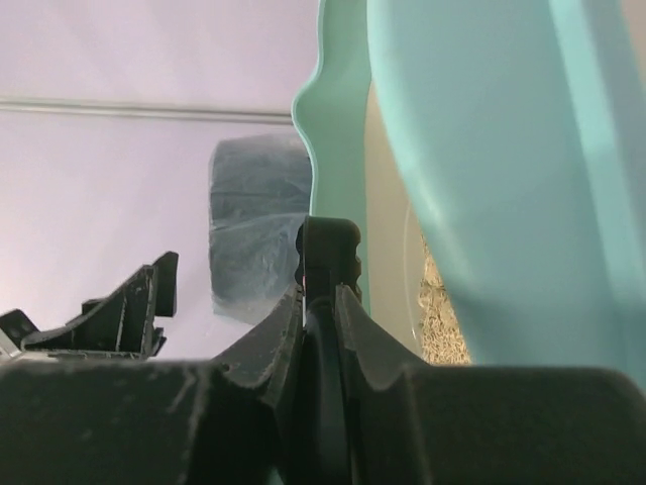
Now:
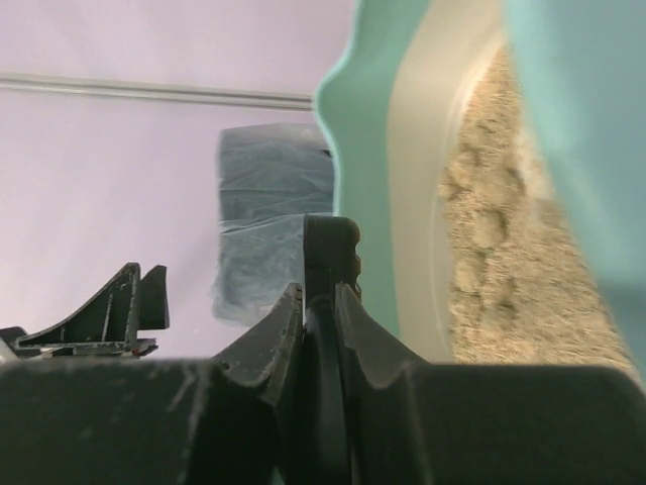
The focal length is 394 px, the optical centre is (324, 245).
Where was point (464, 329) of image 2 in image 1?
[431, 322]
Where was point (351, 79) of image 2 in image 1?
[325, 90]
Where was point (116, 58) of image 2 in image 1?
[140, 82]
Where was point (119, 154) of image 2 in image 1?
[142, 168]
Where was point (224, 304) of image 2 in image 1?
[216, 299]
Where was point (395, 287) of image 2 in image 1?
[368, 282]
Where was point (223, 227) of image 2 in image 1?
[213, 226]
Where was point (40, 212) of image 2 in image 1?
[71, 222]
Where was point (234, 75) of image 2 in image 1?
[247, 94]
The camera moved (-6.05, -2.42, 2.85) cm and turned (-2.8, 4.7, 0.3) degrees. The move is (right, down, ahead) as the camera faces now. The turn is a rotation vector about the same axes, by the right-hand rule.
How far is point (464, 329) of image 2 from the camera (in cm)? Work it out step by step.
Match in image 1: (431, 322)
Lens distortion: small
With the camera's turn undone = (431, 322) rotated by (2.8, -4.7, -0.3) degrees = (397, 300)
Disparity in x = 397 - 464 = -67 px
Pixels from centre = 397 - 324 = 73 px
Depth = (focal length · move right - pixels from centre · move ahead) / disparity = (394 · (-6.05) - 73 · 2.85) / (-67) = (-2383.7 - 208.05) / (-67) = -2591.75 / (-67) = 38.7 cm
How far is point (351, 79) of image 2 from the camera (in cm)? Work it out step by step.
Match in image 1: (325, 90)
Lens distortion: small
With the camera's turn undone = (325, 90) rotated by (2.8, -4.7, -0.3) degrees = (291, 67)
Disparity in x = 291 - 351 = -60 px
Pixels from centre = 291 - 324 = -33 px
Depth = (focal length · move right - pixels from centre · move ahead) / disparity = (394 · (-6.05) - (-33) · 2.85) / (-60) = (-2383.7 - (-94.05)) / (-60) = -2289.65 / (-60) = 38.2 cm
